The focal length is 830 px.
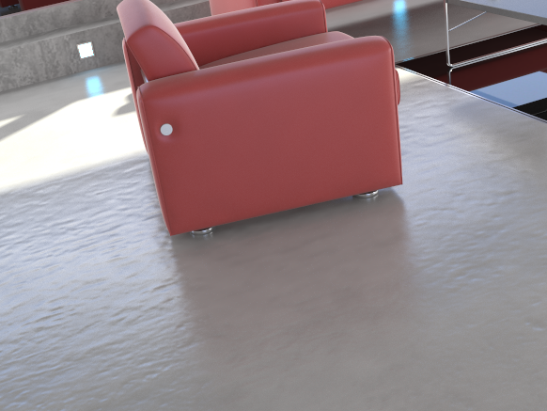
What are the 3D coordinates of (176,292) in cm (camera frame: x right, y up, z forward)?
(-37, -33, 311)

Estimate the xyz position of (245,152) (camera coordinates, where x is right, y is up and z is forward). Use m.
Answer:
(-0.11, 0.21, 3.37)

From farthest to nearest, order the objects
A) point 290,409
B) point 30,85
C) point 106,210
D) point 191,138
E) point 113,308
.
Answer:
point 30,85 → point 106,210 → point 191,138 → point 113,308 → point 290,409

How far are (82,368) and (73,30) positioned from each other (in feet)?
13.9

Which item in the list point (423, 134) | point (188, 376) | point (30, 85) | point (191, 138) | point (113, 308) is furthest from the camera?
point (30, 85)

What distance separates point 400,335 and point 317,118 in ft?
3.49

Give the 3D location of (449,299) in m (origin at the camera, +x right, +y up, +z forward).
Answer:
(0.58, -0.31, 2.83)

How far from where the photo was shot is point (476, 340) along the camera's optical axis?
260 cm

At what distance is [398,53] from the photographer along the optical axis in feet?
18.3

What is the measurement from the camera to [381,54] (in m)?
3.35

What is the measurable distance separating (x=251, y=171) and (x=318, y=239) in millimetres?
388

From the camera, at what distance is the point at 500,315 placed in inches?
107

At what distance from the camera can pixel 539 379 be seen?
7.88 feet

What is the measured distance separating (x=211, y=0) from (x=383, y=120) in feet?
10.4

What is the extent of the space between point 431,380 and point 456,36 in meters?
3.75

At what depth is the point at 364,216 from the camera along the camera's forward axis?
3472mm

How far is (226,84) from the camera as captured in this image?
3256 millimetres

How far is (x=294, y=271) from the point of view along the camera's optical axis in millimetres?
3137

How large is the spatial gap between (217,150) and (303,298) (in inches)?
29.5

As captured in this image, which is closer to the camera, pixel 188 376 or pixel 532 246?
pixel 188 376

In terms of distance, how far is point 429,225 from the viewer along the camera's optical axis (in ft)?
10.9

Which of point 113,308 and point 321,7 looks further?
point 321,7

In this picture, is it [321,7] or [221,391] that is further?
[321,7]
